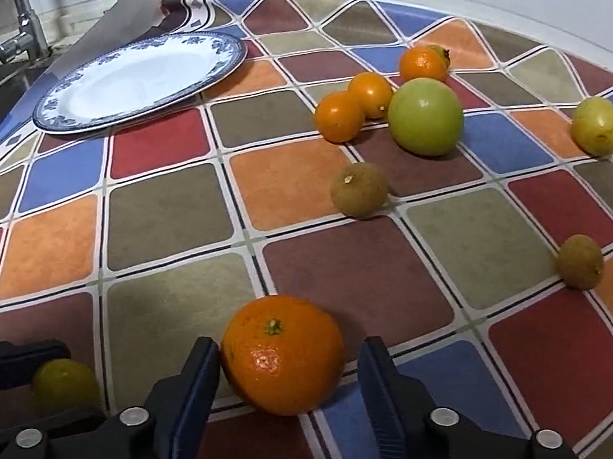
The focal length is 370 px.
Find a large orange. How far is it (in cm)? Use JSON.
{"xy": [284, 354], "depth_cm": 10.6}
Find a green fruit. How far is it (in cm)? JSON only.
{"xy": [67, 383], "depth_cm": 10.7}
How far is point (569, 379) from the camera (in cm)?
11.7
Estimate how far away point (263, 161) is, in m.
0.213
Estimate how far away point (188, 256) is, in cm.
17.0
